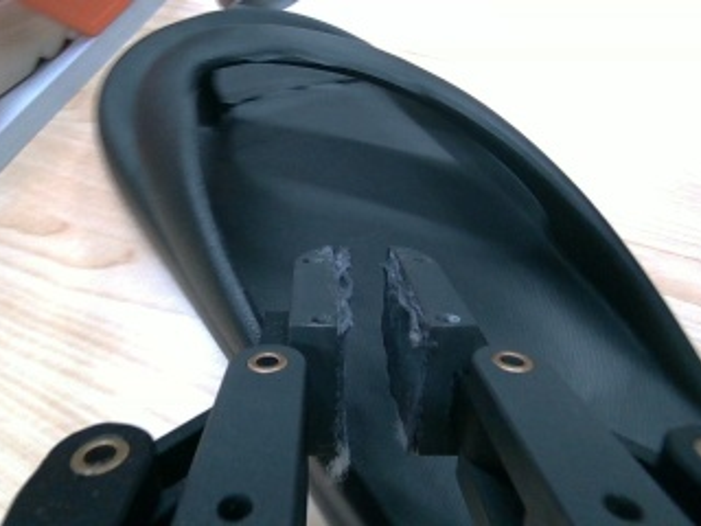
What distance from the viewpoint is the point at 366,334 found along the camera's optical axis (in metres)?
0.135

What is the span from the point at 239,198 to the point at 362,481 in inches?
4.37

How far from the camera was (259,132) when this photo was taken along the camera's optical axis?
187 mm

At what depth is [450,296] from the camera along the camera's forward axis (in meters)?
0.085

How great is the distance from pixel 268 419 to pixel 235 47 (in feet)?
0.603

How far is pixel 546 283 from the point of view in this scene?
14.8 cm

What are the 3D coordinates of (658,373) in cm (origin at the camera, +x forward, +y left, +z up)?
(12.3, -7.7, -2.8)

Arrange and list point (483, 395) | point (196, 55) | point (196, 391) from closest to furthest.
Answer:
1. point (483, 395)
2. point (196, 391)
3. point (196, 55)

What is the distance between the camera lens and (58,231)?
17.8cm

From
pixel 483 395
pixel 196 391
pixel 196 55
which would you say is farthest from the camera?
pixel 196 55

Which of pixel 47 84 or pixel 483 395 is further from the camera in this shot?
pixel 47 84

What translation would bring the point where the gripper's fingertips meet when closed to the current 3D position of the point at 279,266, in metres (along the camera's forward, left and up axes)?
(0.049, 0.027, 0.005)

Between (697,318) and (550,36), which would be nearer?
(697,318)

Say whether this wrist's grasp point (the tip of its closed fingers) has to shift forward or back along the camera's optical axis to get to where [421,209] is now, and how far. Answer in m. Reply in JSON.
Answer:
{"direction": "forward", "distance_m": 0.057}

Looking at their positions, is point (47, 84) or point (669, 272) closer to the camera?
point (669, 272)

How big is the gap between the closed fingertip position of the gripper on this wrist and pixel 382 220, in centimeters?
6.1

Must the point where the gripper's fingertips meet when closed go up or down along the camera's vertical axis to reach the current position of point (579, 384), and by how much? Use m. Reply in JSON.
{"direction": "down", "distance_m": 0.024}

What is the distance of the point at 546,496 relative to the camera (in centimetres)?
5.1

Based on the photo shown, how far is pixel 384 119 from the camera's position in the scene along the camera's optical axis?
188 mm

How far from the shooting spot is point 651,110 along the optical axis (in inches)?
7.49

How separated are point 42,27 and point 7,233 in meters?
0.096

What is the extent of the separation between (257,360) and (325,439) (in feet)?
0.063

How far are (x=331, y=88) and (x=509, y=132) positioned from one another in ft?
0.240

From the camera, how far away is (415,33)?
0.731 ft

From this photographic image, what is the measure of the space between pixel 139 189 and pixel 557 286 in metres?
0.150

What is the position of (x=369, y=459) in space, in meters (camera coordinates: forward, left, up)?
(0.106, -0.004, -0.044)

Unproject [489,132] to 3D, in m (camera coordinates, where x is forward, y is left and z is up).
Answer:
(0.175, -0.050, 0.047)
